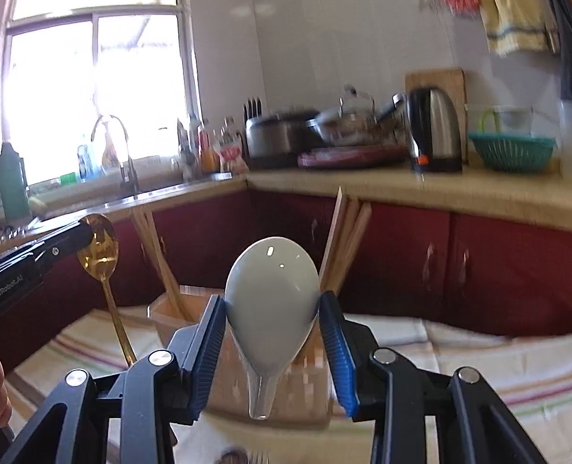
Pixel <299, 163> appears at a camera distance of 101.2 centimeters.
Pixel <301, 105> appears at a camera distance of 151.6 centimeters.
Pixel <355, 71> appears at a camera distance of 118.4 centimeters.
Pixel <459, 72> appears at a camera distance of 81.0 centimeters.
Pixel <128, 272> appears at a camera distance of 80.0 centimeters.
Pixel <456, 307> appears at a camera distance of 55.0 centimeters.
